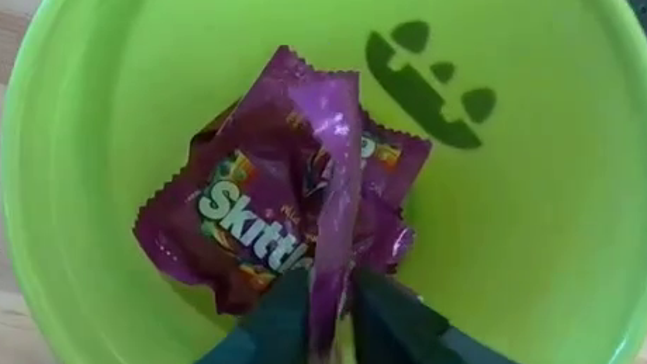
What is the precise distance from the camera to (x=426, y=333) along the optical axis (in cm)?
7.1

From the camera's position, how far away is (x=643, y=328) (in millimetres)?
106

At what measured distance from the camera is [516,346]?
12.1 cm

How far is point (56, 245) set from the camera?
0.321 feet

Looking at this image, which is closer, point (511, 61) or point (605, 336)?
point (605, 336)

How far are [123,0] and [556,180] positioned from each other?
12.5 centimetres

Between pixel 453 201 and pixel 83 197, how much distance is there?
127 mm

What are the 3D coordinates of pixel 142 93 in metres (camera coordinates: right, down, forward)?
(-0.050, -0.024, 0.123)

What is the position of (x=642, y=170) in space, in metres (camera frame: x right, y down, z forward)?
(0.075, -0.002, 0.114)

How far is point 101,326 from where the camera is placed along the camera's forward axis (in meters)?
0.102

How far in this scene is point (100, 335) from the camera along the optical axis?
3.96 inches

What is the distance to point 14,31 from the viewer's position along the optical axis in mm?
200

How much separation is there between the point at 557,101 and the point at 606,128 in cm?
1.7

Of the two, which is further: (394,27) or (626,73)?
(394,27)

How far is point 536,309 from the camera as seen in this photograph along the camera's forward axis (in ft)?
0.405

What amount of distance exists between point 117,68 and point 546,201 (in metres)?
0.124

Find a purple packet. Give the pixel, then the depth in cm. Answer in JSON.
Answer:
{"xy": [283, 208], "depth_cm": 12.3}
